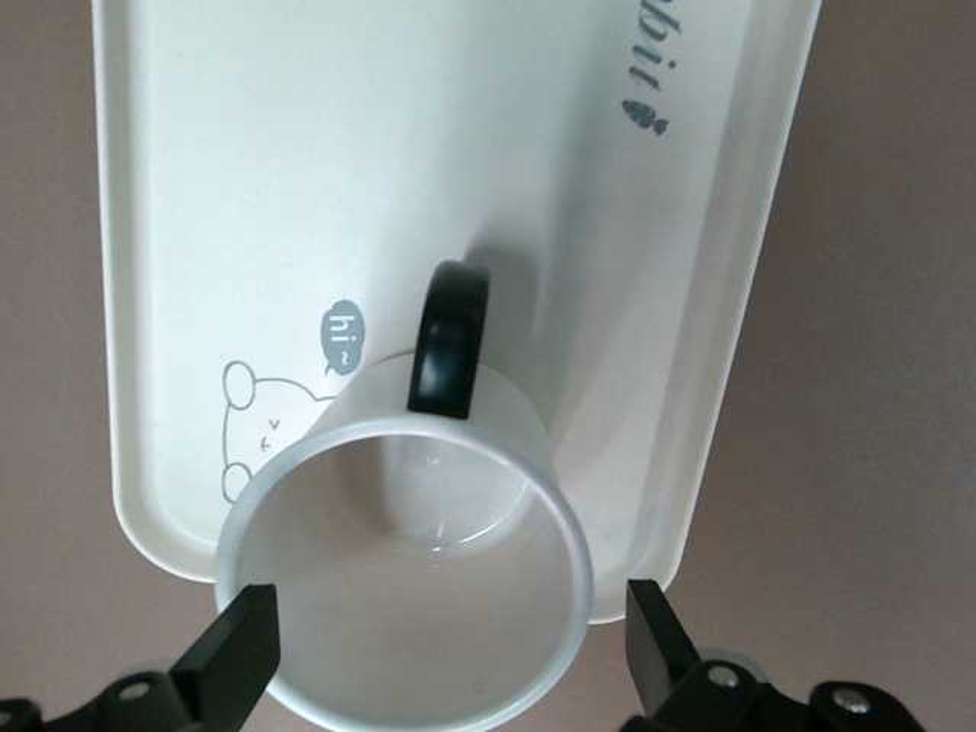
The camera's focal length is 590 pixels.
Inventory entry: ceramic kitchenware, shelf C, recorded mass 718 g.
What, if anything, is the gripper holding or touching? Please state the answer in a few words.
Nothing evident; the jaws are open around the mug.
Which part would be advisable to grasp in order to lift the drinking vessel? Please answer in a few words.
Its black handle.
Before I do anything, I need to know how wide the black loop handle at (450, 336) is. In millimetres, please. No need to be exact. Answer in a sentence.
The real width of the black loop handle at (450, 336) is roughly 16 millimeters.
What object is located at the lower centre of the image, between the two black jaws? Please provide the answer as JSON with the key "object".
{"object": "mug"}
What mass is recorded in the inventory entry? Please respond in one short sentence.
The recorded mass is 718 g.
